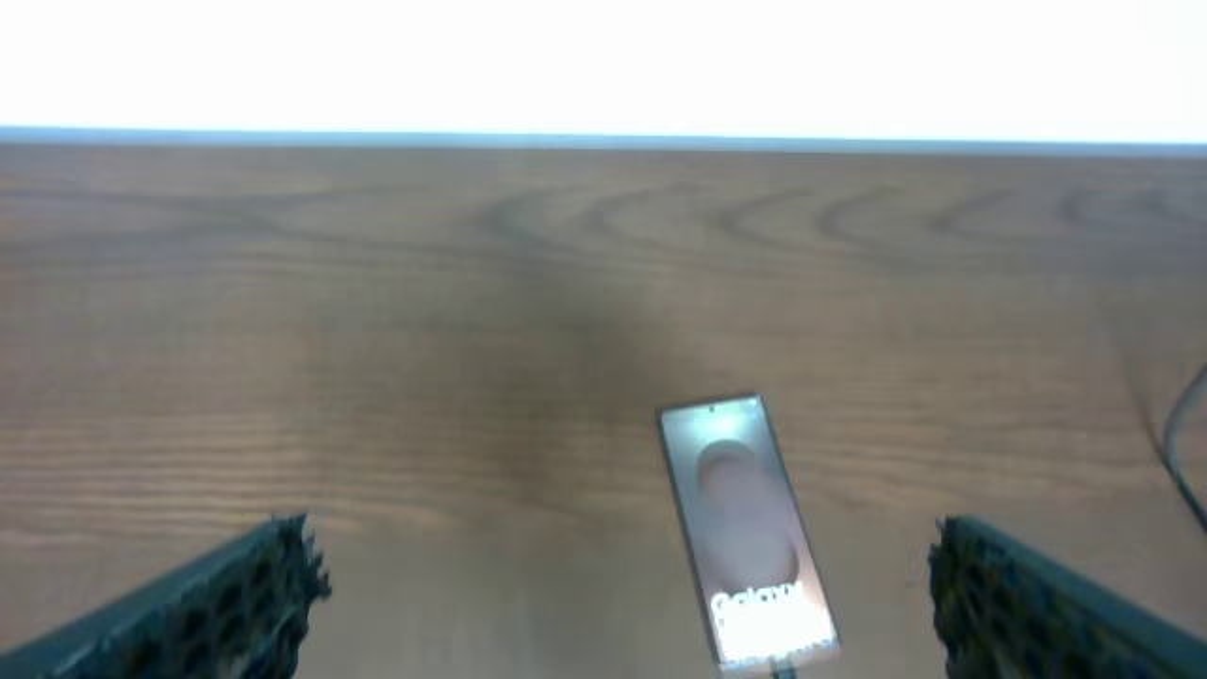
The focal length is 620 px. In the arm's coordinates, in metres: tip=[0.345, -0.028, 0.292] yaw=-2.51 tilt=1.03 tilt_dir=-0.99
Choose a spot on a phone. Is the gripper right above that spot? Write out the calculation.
Phone: at (764, 610)
Going straight down, the gripper lands: below the image
Error right in the image ≈ 0.121 m
Error up in the image ≈ 0.038 m
Image right, in the arm's axes = (cos(yaw), sin(yaw)) = (cos(-2.51), sin(-2.51)) = (-0.807, -0.590)
Image up, in the arm's axes = (-sin(yaw), cos(yaw)) = (0.590, -0.807)
Move = error right · image right + error up · image up = 0.121 · (-0.807, -0.590) + 0.038 · (0.590, -0.807) = (-0.075, -0.102) m
Target = tip + move = (0.345, -0.028) + (-0.075, -0.102) = (0.270, -0.130) m
Length of the move = √((-0.075)² + (-0.102)²) = 0.127 m
Lined up (within 0.02 m)? 0.127 ≥ 0.02, so no
